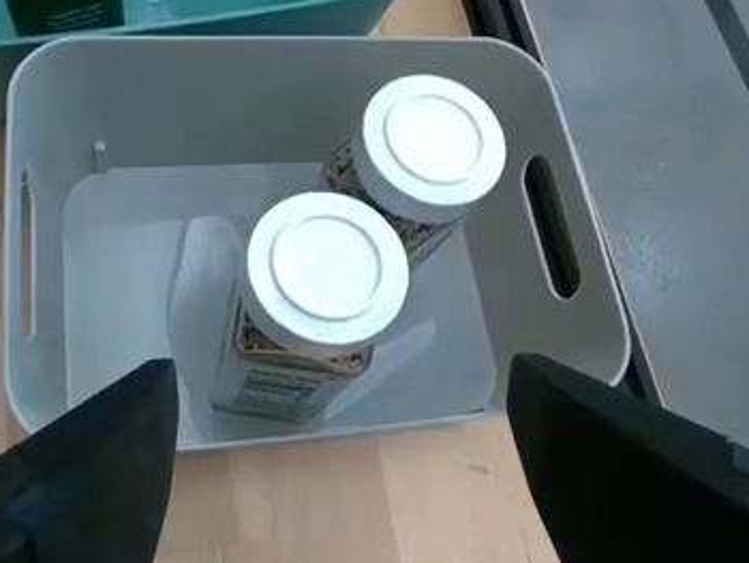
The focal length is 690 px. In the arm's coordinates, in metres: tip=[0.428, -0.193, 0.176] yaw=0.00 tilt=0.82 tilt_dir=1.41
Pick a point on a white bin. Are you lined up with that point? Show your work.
White bin: pixel (54, 146)
Where the gripper would land if it went straight down: (230, 511)
Gap right in the image: about -0.075 m
Gap up in the image: about 0.125 m
Image right, in the arm's axes = (cos(yaw), sin(yaw)) = (cos(0.00), sin(0.00)) = (1.000, 0.000)
Image up, in the arm's axes = (-sin(yaw), cos(yaw)) = (0.000, 1.000)
Move = gap right * image right + gap up * image up = -0.075 * (1.000, 0.000) + 0.125 * (0.000, 1.000) = (-0.075, 0.125) m
New position = tip + move = (0.428, -0.193) + (-0.075, 0.125) = (0.353, -0.068) m
Distance to move = sqrt((-0.075)^2 + 0.125^2) = 0.146 m
Lined up (within 0.02 m)? 0.146 >= 0.02, so no
